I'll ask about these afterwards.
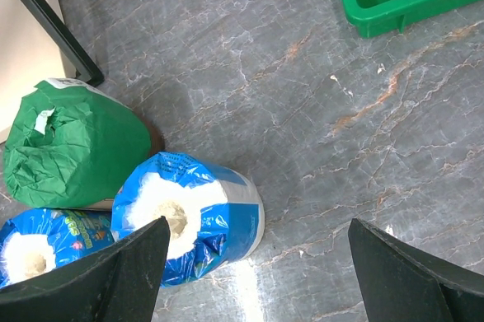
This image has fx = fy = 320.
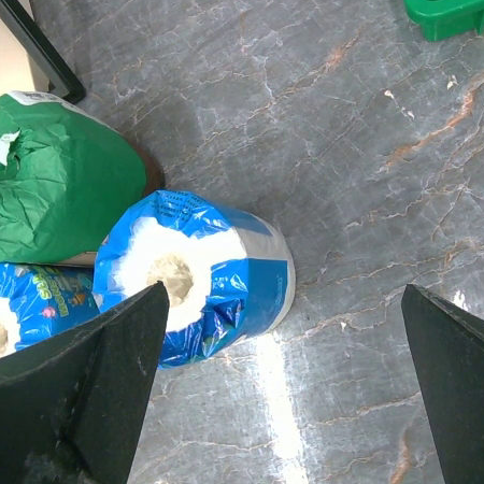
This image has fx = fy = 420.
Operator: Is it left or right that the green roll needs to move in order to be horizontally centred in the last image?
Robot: right
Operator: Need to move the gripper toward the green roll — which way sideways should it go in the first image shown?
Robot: left
